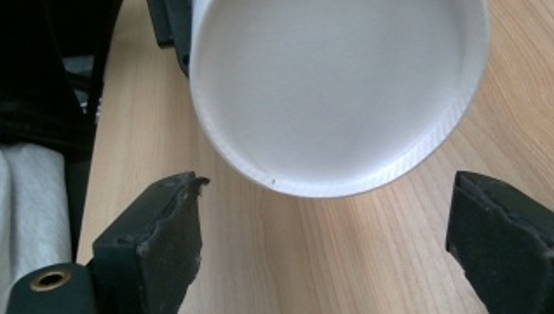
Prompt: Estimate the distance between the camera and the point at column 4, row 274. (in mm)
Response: Roughly 222 mm from the viewpoint.

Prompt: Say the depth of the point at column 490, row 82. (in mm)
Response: Its depth is about 236 mm.

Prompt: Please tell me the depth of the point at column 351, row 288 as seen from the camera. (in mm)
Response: The depth is 181 mm.

